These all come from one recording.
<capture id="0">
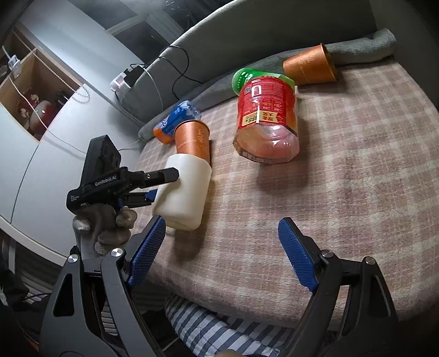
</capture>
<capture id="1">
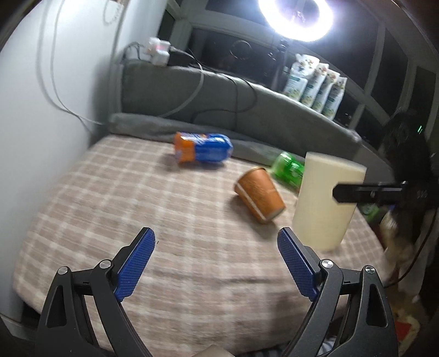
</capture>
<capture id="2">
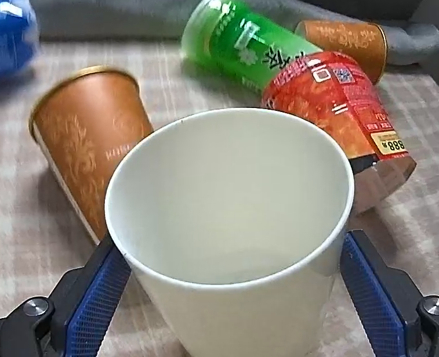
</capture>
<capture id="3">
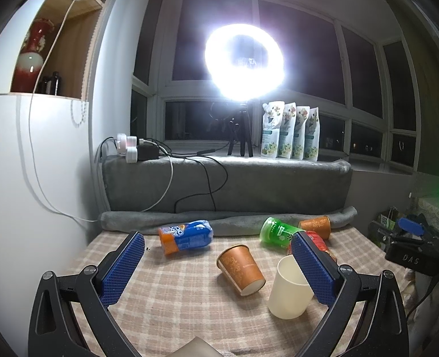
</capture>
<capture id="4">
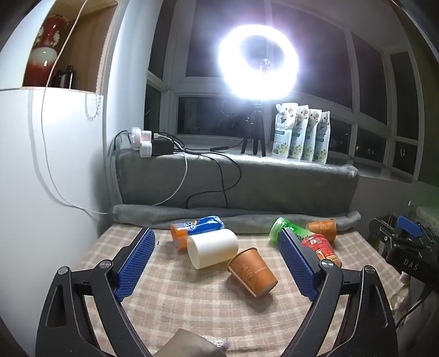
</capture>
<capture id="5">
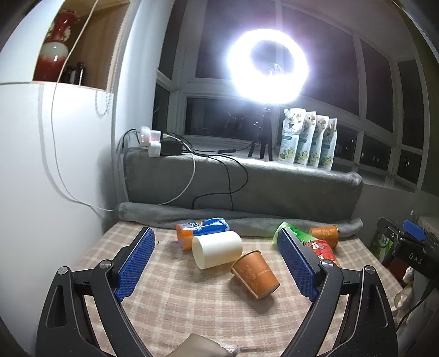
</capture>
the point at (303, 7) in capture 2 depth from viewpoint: 34.1 centimeters.
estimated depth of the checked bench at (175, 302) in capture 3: 24.4 centimeters.
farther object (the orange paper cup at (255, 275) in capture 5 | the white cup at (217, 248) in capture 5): The white cup.
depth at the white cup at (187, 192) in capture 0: 21.9 centimeters.
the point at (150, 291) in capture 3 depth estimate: 26.1 centimeters.
